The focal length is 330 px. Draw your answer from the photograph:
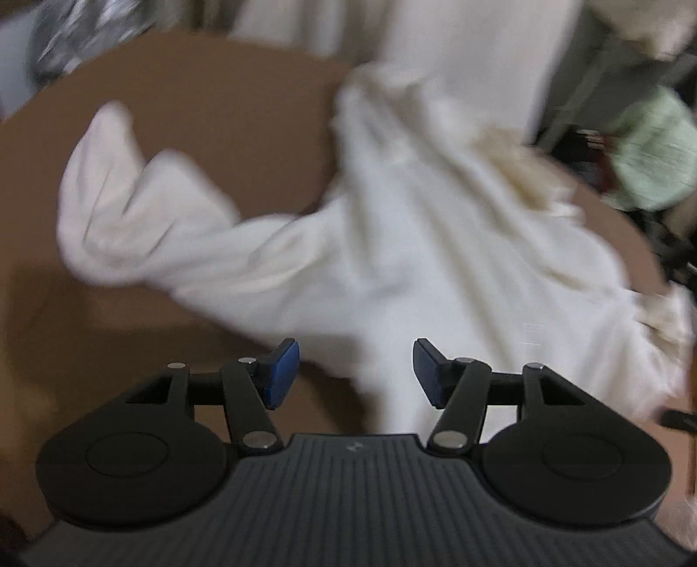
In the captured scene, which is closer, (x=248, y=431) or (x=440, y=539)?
(x=440, y=539)

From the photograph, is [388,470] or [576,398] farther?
[576,398]

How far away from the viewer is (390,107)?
374mm

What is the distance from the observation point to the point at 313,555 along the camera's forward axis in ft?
0.115

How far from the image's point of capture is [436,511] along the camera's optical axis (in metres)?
0.043

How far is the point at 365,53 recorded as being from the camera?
2.010ft

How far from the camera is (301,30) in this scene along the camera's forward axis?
63.9cm

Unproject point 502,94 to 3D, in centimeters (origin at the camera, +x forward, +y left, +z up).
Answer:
(63.8, -36.2, 45.5)

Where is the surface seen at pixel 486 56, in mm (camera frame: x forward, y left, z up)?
(577, -307, 521)

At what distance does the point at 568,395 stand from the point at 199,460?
3.83 inches

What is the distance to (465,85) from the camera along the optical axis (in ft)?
2.094

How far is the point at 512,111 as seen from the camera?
0.666m

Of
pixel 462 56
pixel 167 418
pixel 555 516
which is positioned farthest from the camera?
pixel 462 56

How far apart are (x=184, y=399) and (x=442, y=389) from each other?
84mm

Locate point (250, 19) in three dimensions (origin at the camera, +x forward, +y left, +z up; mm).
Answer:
(614, 274, 688)

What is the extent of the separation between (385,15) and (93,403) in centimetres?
80.4

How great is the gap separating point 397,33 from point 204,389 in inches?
29.21

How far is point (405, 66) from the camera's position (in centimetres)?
60.7

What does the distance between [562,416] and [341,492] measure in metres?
0.054

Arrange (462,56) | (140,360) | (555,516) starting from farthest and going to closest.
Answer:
1. (462,56)
2. (140,360)
3. (555,516)

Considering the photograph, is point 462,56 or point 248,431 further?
point 462,56

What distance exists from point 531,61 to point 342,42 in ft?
1.527

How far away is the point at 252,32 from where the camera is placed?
64.1cm
